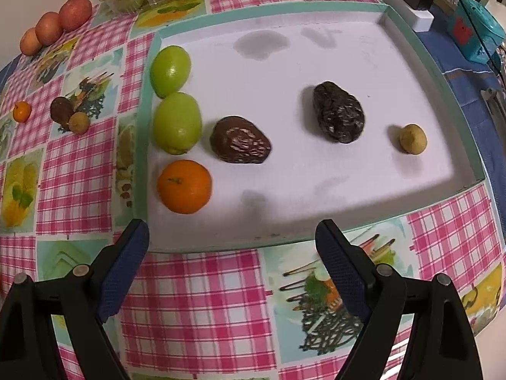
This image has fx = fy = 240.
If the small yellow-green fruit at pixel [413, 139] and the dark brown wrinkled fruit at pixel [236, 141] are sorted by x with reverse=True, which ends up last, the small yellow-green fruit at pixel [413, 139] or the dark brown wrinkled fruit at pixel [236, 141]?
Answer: the dark brown wrinkled fruit
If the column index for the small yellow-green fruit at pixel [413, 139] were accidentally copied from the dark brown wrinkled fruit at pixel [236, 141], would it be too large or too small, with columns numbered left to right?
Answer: too small
